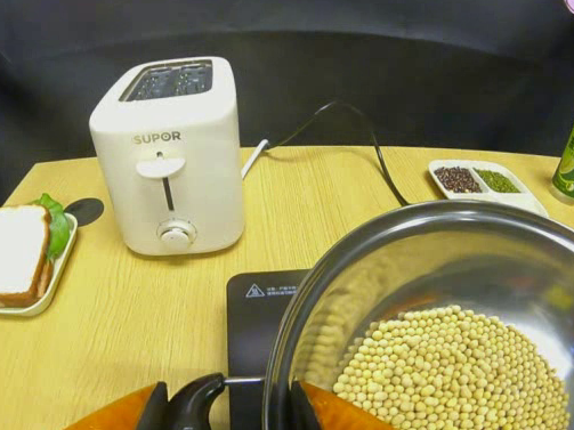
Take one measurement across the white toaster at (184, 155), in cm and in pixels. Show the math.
True size: about 10.6 cm
Endpoints: (99, 163), (239, 151)
Size in the image = sqrt((239 - 99)^2 + (163 - 151)^2) = 141 px
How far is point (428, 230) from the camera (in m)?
0.19
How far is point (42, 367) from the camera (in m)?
0.23
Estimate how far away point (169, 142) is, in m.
0.24
